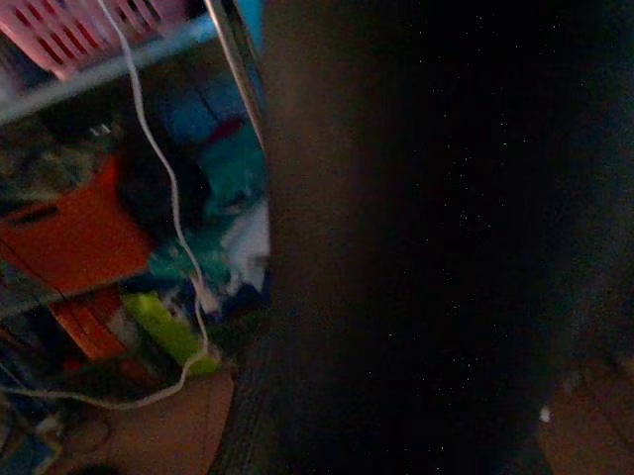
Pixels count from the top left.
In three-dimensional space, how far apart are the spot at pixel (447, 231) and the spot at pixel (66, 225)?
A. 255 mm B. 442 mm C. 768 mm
C.

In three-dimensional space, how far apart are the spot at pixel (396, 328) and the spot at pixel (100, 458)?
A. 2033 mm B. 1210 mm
B.

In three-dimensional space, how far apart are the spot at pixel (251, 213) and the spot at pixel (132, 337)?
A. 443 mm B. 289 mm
A.

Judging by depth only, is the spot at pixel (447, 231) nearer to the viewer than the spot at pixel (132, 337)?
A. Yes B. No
A.

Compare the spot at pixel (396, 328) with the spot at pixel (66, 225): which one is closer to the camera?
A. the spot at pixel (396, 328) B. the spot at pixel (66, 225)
A.

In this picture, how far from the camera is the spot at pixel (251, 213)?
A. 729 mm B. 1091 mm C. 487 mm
A.

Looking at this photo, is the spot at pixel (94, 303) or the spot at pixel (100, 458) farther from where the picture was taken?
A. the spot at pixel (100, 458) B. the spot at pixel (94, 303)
A.

